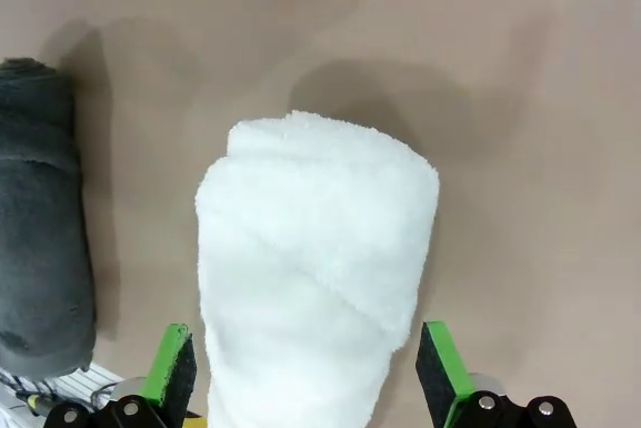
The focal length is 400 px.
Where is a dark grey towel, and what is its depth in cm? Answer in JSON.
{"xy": [28, 208], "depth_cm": 17.3}
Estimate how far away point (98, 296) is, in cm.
26.1
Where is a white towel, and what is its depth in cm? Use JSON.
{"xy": [311, 292], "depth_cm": 12.1}
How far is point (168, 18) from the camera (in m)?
0.172
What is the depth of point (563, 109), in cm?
14.2
